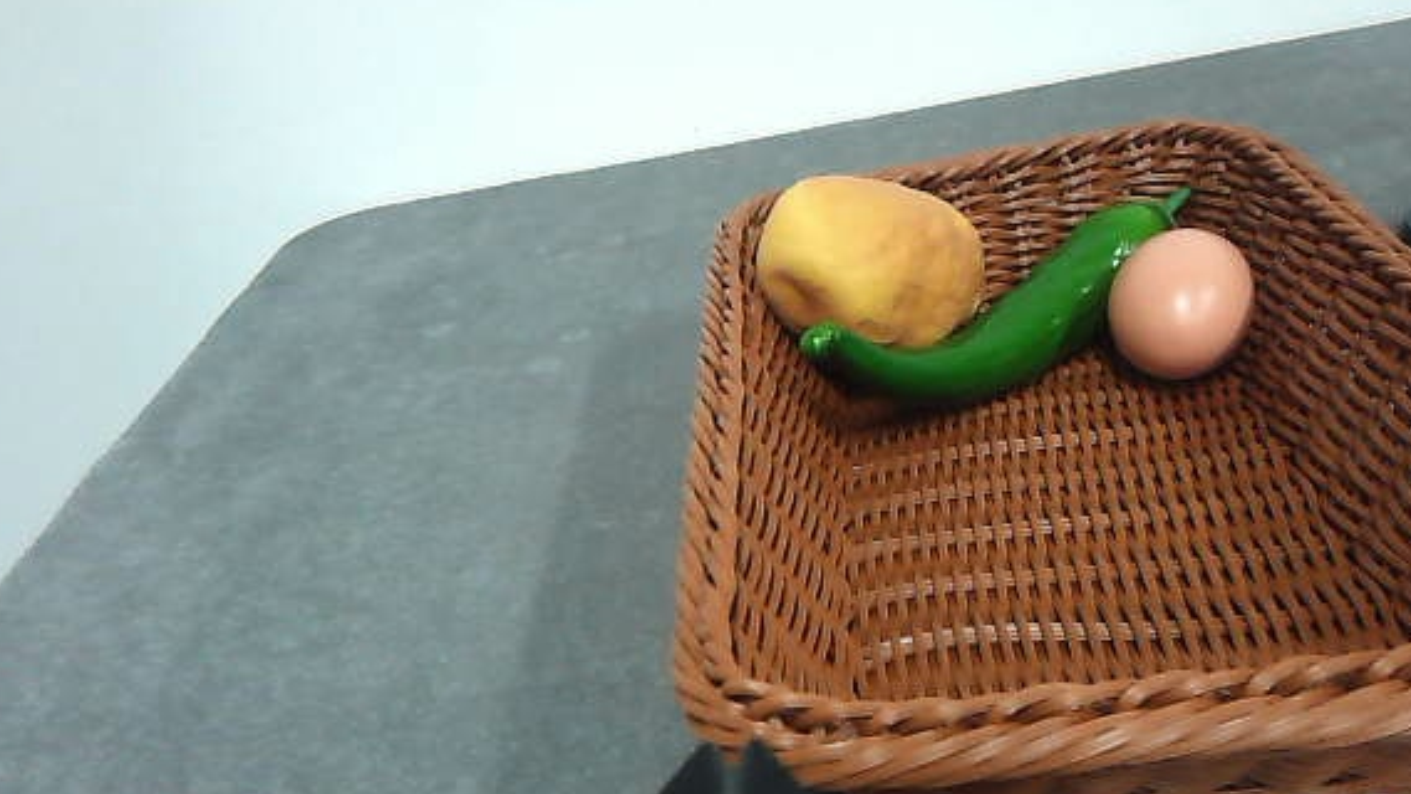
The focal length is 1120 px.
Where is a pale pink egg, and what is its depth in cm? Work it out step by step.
Location: (1184, 303)
Opposite edges: (1181, 229), (1181, 378)
Apparent size = 378 - 229 = 149 px
Physical size ≈ 5.0 cm
Depth = focal length · physical size / apparent size = 1120 · 5.0 / 149 = 37.6 cm
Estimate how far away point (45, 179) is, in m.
0.69
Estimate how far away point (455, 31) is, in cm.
66.6
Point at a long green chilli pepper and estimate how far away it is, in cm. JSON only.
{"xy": [1000, 338], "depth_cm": 36.5}
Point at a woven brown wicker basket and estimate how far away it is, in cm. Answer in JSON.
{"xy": [1012, 730], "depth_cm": 19.1}
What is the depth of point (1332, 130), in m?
0.55
